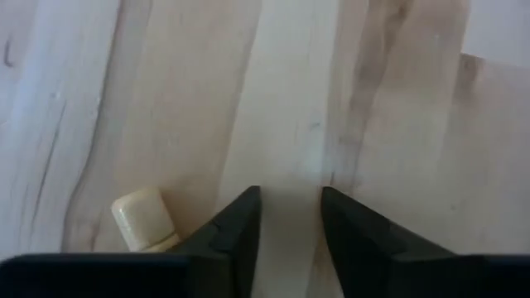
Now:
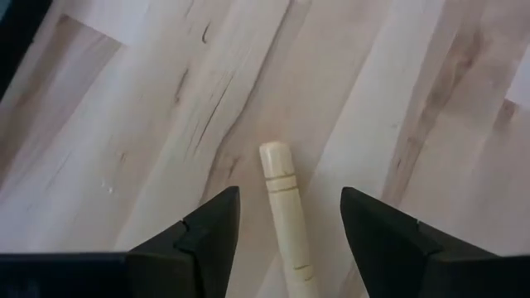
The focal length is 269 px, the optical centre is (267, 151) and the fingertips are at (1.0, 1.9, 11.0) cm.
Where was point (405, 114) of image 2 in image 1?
[327, 106]
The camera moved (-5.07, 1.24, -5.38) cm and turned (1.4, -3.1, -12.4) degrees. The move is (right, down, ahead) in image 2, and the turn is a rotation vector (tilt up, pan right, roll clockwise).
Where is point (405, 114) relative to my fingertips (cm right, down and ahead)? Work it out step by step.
In image 1: (327, 106)
Lens distortion: small
With the camera's turn undone = (327, 106) rotated by (-1.4, 3.1, 12.4) degrees = (350, 128)
Disparity in x = 350 − 405 = -55 px
Pixels from centre = 350 − 267 = 83 px
Depth = (focal length × move right − pixels from centre × move ahead) ÷ disparity = (269 × (-5.07) − 83 × (-5.38)) ÷ (-55) = (-1363.83 − (-446.54)) ÷ (-55) = -917.29 ÷ (-55) = 16.7 cm
Right of the camera = (x − centre x) × depth ÷ focal length = (405 − 267) × 16.7 ÷ 269 = 8.6 cm
Down from the camera = (y − centre y) × depth ÷ focal length = (114 − 151) × 16.7 ÷ 269 = -2.3 cm
Offset = (right, down, depth) − fingertips = (8.6, -2.3, 16.7) − (1.0, 1.9, 11.0) = (7.6, -4.2, 5.7) cm
Between the fingers? no
